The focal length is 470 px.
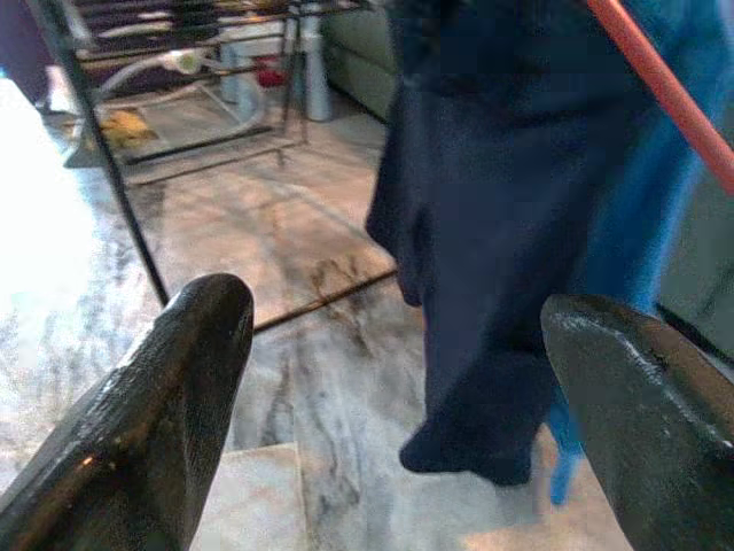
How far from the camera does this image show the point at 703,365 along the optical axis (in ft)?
0.209

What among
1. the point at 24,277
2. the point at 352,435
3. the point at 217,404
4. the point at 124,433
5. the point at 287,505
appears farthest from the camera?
the point at 24,277

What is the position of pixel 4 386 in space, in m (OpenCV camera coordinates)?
(-0.660, 0.194, 0.831)

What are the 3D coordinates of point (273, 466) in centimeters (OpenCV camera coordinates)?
(-15.8, 30.9, 75.7)

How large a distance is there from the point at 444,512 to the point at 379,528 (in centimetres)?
10.6

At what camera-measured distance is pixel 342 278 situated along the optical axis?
106.1 cm

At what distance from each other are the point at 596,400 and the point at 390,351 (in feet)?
2.819

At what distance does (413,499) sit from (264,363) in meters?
0.367

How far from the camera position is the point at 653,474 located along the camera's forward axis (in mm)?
64

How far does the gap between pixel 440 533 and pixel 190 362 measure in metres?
0.750

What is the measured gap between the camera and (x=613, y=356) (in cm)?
7.5

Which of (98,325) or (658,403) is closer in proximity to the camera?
(658,403)

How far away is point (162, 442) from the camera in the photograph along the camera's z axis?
0.059m

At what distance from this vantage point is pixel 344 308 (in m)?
1.000

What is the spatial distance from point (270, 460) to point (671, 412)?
2.578ft

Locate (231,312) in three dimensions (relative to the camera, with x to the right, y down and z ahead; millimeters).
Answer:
(-25, 6, 84)

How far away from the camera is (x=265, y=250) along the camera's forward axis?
1.111 meters

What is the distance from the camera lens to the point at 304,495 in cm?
72.9

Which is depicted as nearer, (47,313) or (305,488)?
(305,488)

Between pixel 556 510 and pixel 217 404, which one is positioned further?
pixel 556 510

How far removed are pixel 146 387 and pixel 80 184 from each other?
1447 millimetres

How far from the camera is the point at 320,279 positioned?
1054mm

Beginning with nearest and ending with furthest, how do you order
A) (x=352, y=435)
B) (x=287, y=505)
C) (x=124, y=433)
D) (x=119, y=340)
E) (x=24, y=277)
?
1. (x=124, y=433)
2. (x=287, y=505)
3. (x=352, y=435)
4. (x=119, y=340)
5. (x=24, y=277)
